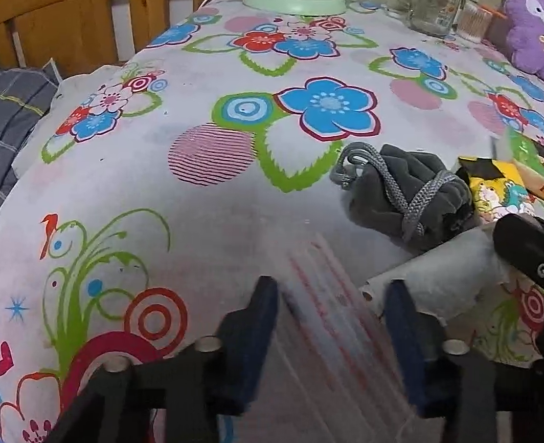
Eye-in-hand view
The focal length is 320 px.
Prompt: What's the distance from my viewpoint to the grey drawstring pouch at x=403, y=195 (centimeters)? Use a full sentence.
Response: Relative to the camera, the grey drawstring pouch at x=403, y=195 sits at a depth of 14.2 centimeters.

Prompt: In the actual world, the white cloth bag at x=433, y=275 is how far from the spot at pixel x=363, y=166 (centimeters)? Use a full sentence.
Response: A straight line from the white cloth bag at x=433, y=275 to the spot at pixel x=363, y=166 would be 7.2 centimeters long.

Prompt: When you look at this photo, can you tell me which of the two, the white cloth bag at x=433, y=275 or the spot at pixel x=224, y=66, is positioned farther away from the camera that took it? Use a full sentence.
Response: From the camera's viewpoint, the farther of the white cloth bag at x=433, y=275 and the spot at pixel x=224, y=66 is the spot at pixel x=224, y=66.

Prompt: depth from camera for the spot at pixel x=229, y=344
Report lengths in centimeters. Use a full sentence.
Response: From where the picture was taken, the spot at pixel x=229, y=344 is about 8.4 centimeters away.

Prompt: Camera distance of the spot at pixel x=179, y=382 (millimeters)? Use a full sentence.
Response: Along the camera's viewing axis, the spot at pixel x=179, y=382 is 68 millimeters out.

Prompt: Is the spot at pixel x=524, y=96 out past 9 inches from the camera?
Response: Yes.

